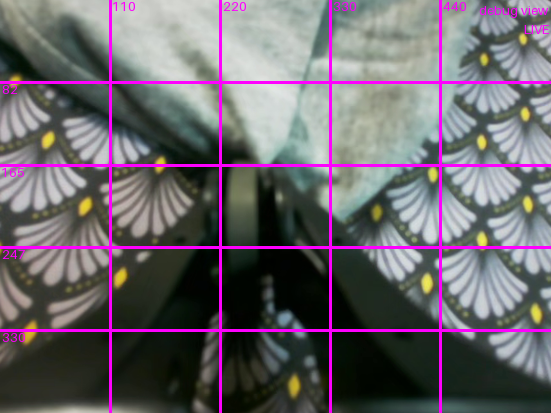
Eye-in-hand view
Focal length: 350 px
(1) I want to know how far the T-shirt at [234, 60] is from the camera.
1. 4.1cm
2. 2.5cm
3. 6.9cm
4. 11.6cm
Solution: 4
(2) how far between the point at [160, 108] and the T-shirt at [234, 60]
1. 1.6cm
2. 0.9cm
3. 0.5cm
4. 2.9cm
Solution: 4
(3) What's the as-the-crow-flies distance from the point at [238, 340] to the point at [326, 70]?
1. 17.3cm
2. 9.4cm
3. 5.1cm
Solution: 2
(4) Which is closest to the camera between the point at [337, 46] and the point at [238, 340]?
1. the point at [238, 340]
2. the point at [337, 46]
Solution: 1
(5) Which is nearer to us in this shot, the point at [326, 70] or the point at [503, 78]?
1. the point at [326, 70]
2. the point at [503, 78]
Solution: 1
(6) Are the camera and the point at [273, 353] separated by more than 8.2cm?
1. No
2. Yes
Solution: 2
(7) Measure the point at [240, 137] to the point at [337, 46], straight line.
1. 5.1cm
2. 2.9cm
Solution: 1
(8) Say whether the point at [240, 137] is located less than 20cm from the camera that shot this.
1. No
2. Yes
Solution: 2
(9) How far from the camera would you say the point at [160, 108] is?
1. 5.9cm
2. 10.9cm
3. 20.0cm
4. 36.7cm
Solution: 2
